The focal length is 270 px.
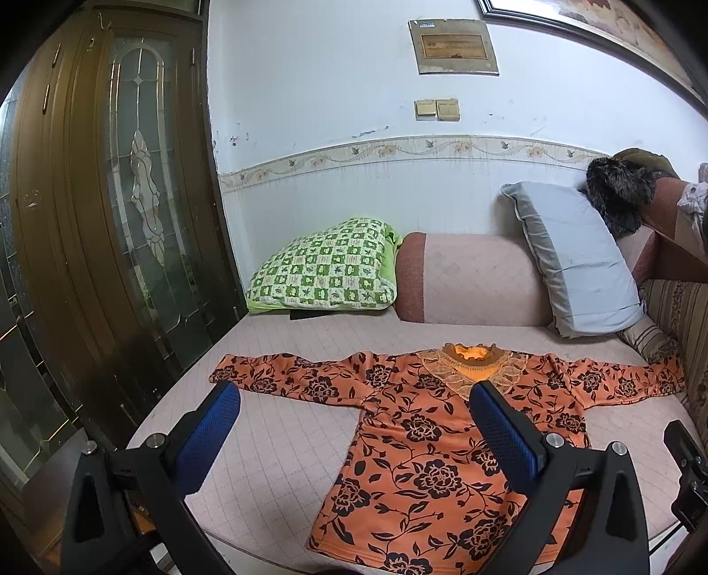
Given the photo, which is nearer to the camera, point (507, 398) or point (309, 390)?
point (507, 398)

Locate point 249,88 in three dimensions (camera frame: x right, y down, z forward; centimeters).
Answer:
(-49.4, -102.2, 93.1)

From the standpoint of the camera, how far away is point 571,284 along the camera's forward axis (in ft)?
1.831

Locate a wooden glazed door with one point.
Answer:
(110, 230)

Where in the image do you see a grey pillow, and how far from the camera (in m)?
(571, 262), 0.573 m

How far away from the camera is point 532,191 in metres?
0.710

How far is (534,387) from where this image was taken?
472mm

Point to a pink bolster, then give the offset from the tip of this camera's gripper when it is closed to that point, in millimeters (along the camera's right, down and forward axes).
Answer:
(473, 282), offset (370, -91, 633)

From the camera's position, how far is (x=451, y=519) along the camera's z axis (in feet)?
0.881

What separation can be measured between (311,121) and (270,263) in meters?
0.636

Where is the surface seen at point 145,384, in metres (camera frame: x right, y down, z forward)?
(-0.804, 0.324, 0.792)

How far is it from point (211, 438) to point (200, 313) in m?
1.196

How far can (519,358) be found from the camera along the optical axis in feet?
1.838

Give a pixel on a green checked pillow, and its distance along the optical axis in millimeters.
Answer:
[327,274], 831 millimeters

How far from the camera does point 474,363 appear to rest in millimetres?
578

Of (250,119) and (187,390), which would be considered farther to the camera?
(250,119)

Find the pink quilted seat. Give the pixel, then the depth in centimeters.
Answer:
(275, 446), 44.0 centimeters

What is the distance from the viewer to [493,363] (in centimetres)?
56.3

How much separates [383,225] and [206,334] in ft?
3.014

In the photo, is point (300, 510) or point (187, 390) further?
point (187, 390)

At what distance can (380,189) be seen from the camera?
39.71 inches

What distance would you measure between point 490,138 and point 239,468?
1.228 metres
